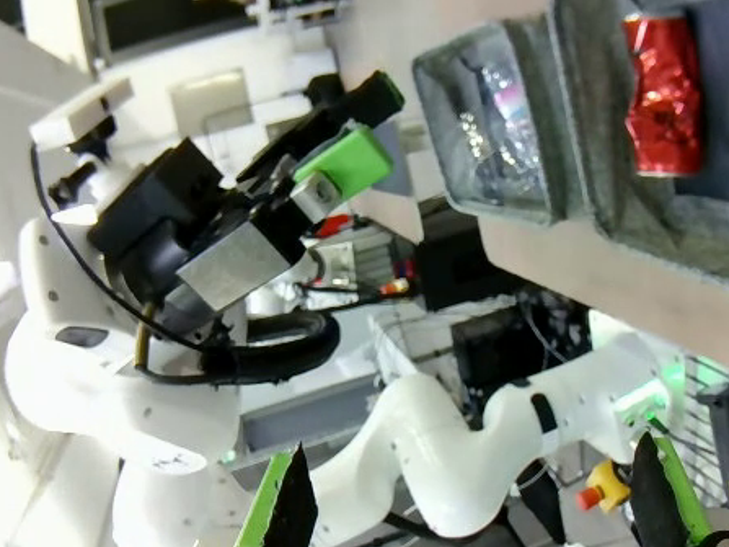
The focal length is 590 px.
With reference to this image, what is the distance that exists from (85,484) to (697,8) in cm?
305.5

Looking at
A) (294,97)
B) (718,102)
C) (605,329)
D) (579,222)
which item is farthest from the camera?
(294,97)

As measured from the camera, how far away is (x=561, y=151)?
561 mm

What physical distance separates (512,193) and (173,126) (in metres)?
4.02

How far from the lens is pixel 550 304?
275.9cm

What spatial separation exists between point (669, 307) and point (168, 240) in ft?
1.48

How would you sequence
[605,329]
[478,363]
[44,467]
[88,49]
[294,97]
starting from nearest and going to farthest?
1. [605,329]
2. [44,467]
3. [478,363]
4. [88,49]
5. [294,97]

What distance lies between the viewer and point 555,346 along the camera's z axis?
9.099 ft

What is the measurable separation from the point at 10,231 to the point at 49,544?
1.54 metres

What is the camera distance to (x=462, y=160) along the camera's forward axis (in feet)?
2.69

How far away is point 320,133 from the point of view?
0.33m

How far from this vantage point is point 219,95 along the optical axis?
4.30 metres

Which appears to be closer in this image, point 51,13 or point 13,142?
point 13,142

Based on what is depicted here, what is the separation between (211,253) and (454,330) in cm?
263.9

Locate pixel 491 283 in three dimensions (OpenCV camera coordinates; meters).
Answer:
(0.426, 0.032, 1.987)

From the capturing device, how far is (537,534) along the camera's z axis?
9.283 ft

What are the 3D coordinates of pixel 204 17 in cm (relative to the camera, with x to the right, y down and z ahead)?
(-118.5, -185.2, 399.6)

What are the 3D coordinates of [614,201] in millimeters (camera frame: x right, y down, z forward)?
(211, -63, 479)

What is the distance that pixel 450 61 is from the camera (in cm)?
79.4

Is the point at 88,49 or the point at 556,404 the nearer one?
the point at 556,404

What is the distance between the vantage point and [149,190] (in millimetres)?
300

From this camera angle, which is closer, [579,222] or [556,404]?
[579,222]

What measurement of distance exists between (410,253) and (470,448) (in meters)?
1.25
